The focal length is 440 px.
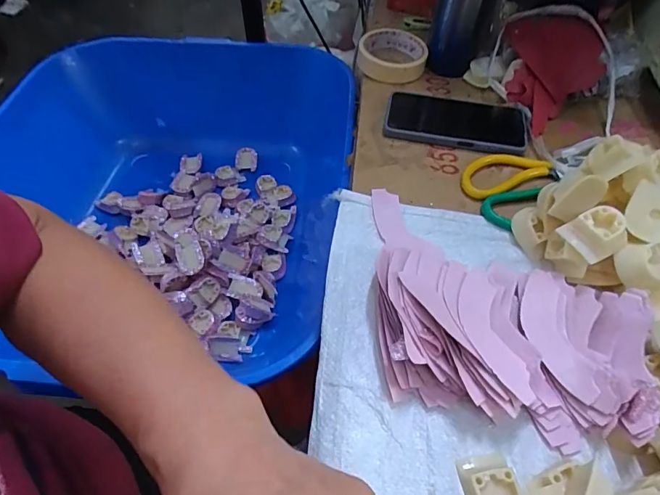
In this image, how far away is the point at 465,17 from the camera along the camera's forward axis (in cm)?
55.0

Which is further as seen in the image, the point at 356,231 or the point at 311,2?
the point at 311,2

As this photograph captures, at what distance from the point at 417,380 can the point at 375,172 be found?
24.2cm

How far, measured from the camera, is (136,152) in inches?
32.29

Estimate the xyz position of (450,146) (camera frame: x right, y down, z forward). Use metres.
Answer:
(0.138, -0.115, 0.509)

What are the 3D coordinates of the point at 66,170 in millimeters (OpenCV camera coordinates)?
(-512, -150, 861)

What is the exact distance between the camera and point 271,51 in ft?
2.404

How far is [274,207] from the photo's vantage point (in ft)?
2.440

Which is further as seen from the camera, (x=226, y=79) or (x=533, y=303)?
(x=226, y=79)

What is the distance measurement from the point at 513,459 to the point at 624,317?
0.145m

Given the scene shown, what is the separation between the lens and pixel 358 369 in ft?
1.157

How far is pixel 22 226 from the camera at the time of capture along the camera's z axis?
25.1 centimetres

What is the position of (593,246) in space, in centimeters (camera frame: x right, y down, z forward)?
(21.7, -0.1, 36.6)

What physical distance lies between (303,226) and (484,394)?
46.1cm

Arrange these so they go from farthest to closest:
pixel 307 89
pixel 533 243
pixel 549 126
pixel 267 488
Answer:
pixel 307 89 → pixel 549 126 → pixel 533 243 → pixel 267 488

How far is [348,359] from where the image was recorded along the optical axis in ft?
1.173

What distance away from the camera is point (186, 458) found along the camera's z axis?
0.618ft

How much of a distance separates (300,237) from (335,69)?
0.278 metres

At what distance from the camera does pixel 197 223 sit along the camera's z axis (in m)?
0.708

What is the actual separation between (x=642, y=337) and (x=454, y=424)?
158mm

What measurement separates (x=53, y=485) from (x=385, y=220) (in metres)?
0.338

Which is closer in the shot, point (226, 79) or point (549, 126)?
point (549, 126)

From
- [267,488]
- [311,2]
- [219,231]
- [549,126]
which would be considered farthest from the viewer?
[311,2]
